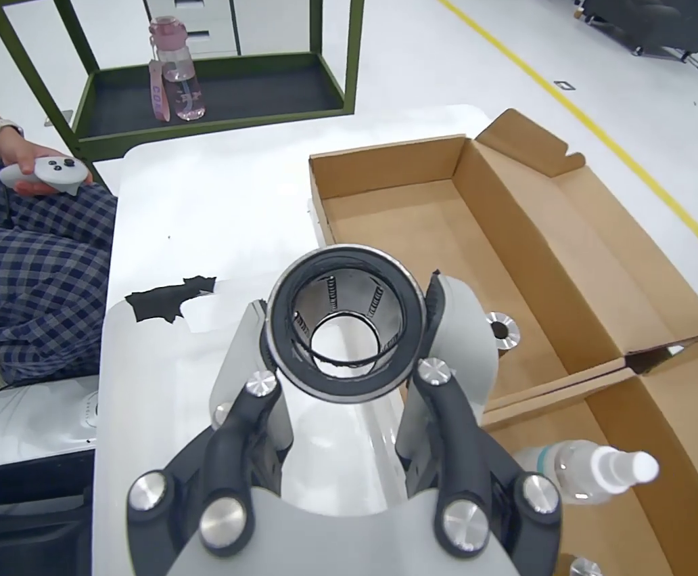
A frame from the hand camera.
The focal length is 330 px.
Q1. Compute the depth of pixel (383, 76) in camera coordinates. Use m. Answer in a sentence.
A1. In this image, the depth of pixel (383, 76) is roughly 1.889 m.

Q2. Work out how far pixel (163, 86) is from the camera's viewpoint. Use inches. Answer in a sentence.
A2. Seen from the camera, pixel (163, 86) lies at a depth of 31.4 in.

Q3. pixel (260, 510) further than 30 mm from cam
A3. yes

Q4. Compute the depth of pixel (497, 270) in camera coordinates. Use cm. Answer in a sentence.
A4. From the lens, pixel (497, 270) is about 38.6 cm away.

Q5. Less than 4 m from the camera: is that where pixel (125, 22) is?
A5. yes

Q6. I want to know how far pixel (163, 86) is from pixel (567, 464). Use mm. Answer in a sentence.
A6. Taking depth into account, pixel (163, 86) and pixel (567, 464) are 1047 mm apart.

